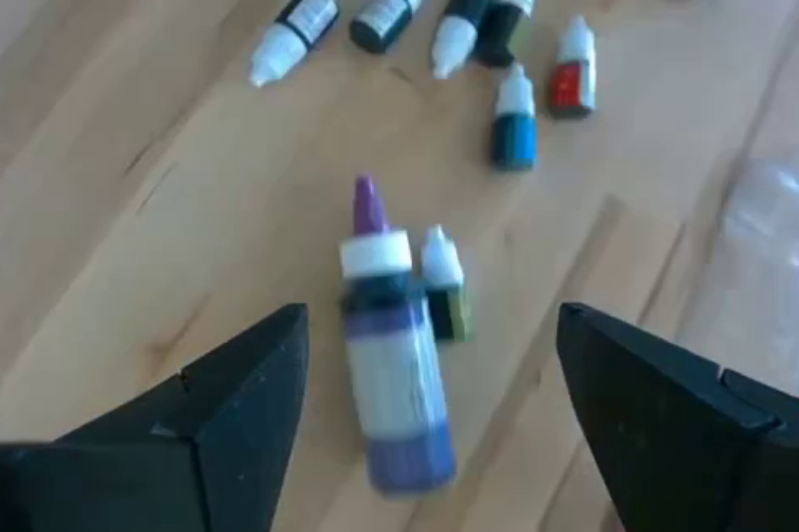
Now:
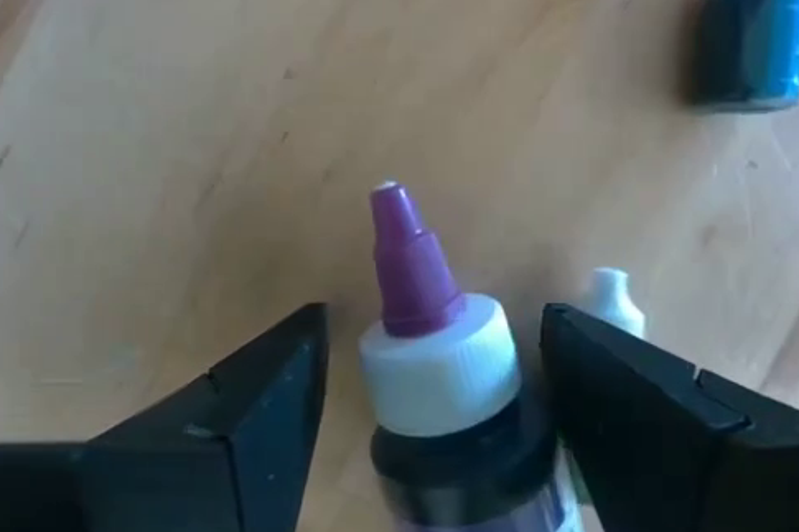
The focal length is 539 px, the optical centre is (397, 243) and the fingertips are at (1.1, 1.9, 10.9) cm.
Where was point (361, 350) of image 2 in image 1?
[340, 247]
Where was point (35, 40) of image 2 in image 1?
[195, 120]
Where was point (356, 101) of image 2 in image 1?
[333, 152]
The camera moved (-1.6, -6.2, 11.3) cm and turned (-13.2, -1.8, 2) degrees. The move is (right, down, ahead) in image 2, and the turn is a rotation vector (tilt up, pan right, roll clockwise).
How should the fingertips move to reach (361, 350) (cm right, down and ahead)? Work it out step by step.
Same point in image 1: (340, 247)
Lens distortion: small
Without the rotation = (340, 247) rotated by (13.2, 1.8, -2) degrees = (354, 123)
Shift in y = 123 - 350 = -227 px
Pixels from centre = 123 - 243 = -120 px
Depth = (focal length · move down - pixels from centre · move ahead) / shift = (539 · (-6.2) - (-120) · 11.3) / (-227) = (-3341.8 - (-1356)) / (-227) = -1985.8 / (-227) = 8.7 cm
Right of the camera = (x - centre x) · depth / focal length = (361 - 397) · 8.7 / 539 = -0.6 cm
Down from the camera = (y - centre y) · depth / focal length = (350 - 243) · 8.7 / 539 = 1.7 cm
From the fingertips = (right, down, depth) - fingertips = (-0.6, 1.7, 8.7) - (1.1, 1.9, 10.9) = (-1.7, -0.2, -2.2) cm
If I closed now, would that point be between the fingertips? yes
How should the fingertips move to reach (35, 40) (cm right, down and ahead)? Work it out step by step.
Same point in image 1: (195, 120)
Lens distortion: small
Without the rotation = (195, 120) rotated by (13.2, 1.8, -2) degrees = (192, -10)
Shift in x = 192 - 35 = 157 px
Pixels from centre = 192 - 397 = -205 px
Depth = (focal length · move right - pixels from centre · move ahead) / shift = (539 · (-1.6) - (-205) · 11.3) / 157 = (-862.4 - (-2316.5)) / 157 = 1454.1 / 157 = 9.3 cm
Right of the camera = (x - centre x) · depth / focal length = (35 - 397) · 9.3 / 539 = -6.2 cm
Down from the camera = (y - centre y) · depth / focal length = (40 - 243) · 9.3 / 539 = -3.5 cm
From the fingertips = (right, down, depth) - fingertips = (-6.2, -3.5, 9.3) - (1.1, 1.9, 10.9) = (-7.3, -5.4, -1.6) cm
If I closed now, would that point be between the fingertips? no
